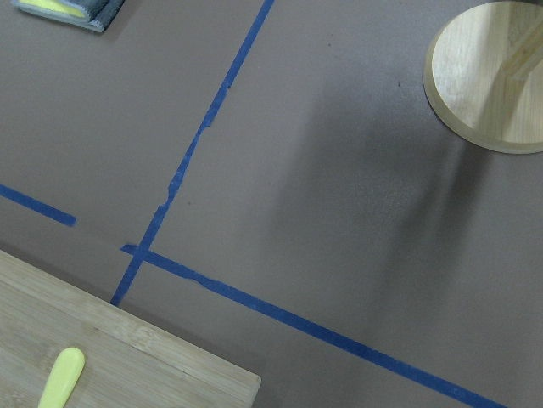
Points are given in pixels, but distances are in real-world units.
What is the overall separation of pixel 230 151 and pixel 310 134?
0.076 m

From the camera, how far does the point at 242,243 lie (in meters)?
0.340

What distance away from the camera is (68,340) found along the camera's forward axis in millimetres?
317

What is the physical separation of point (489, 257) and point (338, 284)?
0.124 meters

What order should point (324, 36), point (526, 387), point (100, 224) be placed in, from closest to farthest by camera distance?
1. point (526, 387)
2. point (100, 224)
3. point (324, 36)

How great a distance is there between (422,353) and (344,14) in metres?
0.320

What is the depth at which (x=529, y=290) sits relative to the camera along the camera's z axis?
1.012 feet

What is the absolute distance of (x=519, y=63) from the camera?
1.086ft

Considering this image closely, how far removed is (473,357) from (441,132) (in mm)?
188

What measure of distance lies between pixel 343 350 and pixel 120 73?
1.103 ft

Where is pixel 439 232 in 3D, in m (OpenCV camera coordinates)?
(0.139, 0.025, 0.326)

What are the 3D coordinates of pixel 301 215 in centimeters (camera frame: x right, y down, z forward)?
(2.5, 1.1, 34.1)

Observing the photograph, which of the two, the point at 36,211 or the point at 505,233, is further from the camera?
the point at 36,211

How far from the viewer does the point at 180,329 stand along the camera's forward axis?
325 mm

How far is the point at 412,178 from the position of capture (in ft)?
1.117

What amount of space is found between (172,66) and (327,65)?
15.4 centimetres

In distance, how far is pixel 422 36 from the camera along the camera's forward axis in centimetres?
37.7

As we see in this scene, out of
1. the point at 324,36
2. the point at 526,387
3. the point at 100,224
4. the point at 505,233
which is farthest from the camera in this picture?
the point at 324,36

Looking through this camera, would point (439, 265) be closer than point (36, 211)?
Yes

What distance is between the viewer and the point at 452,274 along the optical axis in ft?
1.039

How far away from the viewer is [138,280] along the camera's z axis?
0.339 m

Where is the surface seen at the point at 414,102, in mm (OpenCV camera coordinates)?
(130, -92, 359)

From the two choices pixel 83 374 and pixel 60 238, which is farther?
pixel 60 238
